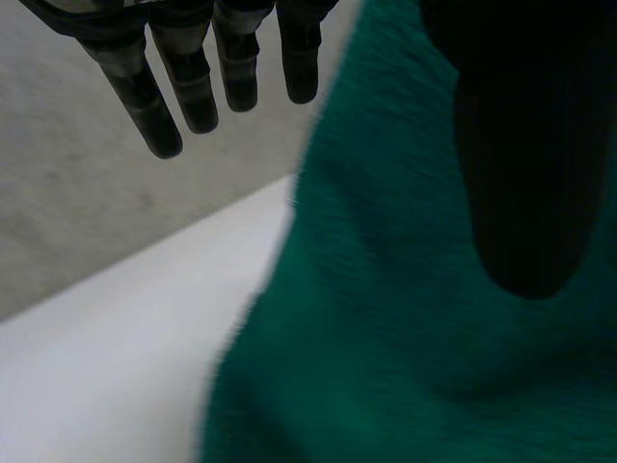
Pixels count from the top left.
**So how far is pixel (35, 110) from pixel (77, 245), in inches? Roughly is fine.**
7 in

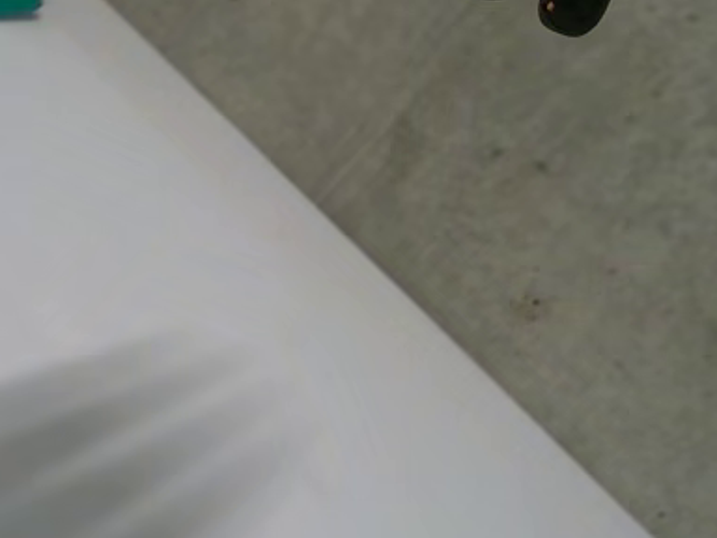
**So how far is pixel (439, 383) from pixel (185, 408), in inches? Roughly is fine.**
11 in

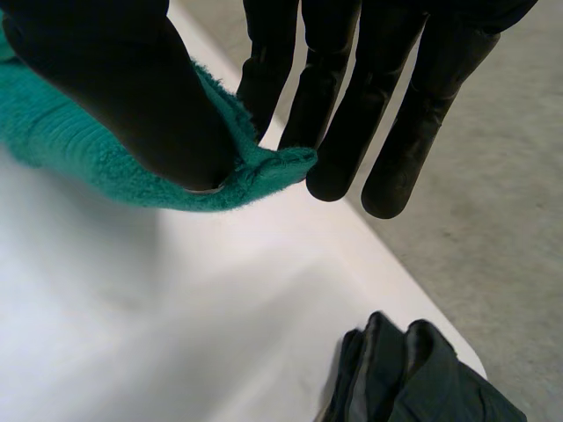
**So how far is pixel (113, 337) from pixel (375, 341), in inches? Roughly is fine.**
10 in

